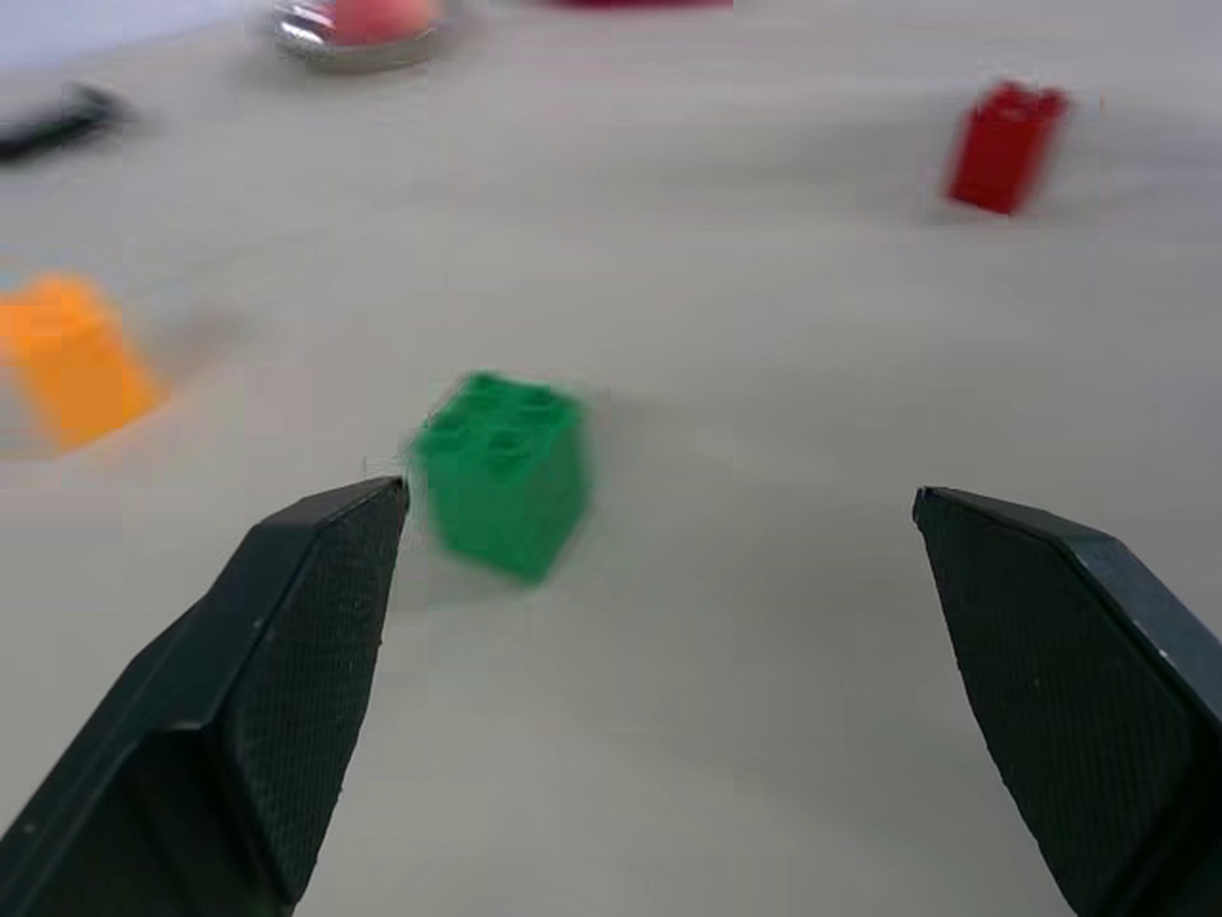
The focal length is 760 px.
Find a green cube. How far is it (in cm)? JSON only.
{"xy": [499, 453], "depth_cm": 17.3}
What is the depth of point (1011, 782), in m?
0.077
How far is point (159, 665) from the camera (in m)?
0.060
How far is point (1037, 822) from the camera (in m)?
0.073
